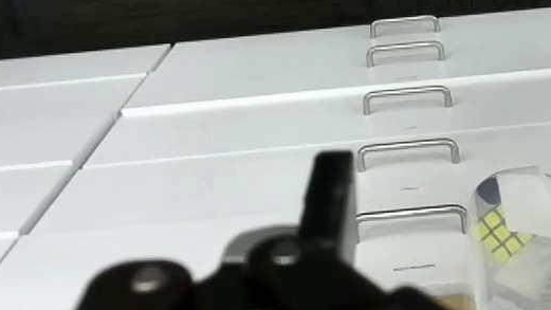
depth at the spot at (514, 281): 457 millimetres.
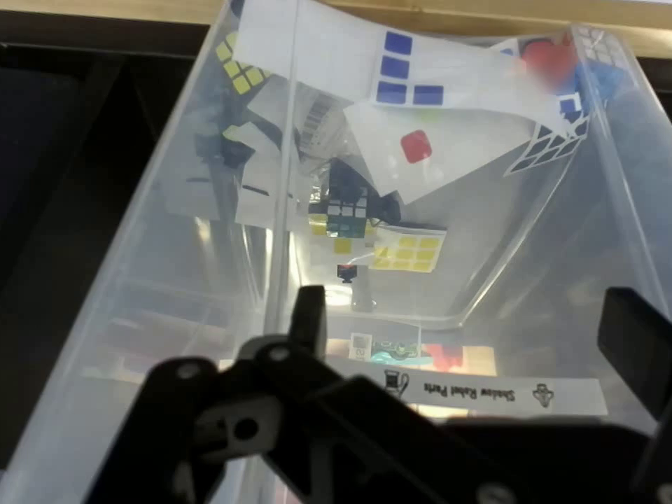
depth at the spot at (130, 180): 331 millimetres.
